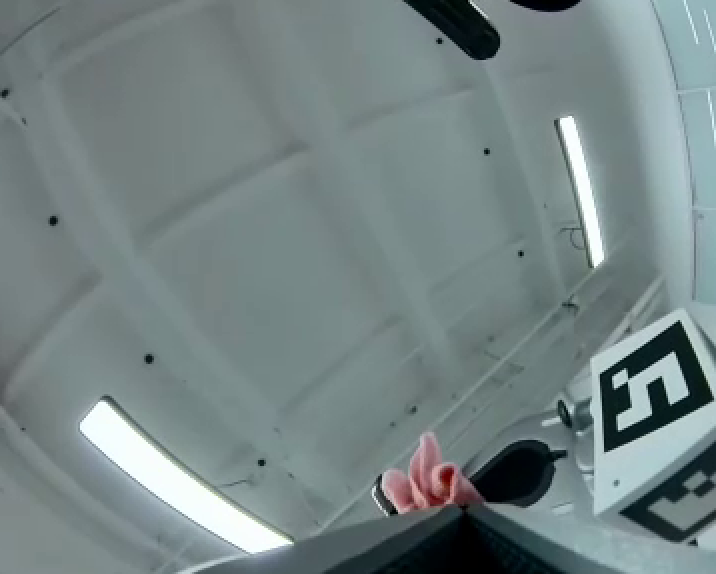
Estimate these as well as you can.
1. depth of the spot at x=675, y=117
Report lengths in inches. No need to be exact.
~59 in
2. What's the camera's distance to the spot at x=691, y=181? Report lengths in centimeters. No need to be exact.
~158 cm
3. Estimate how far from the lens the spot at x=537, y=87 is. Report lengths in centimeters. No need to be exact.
~230 cm
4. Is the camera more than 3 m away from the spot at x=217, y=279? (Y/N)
N
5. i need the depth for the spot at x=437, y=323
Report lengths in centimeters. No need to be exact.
~245 cm
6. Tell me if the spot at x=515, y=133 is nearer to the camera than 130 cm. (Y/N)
N
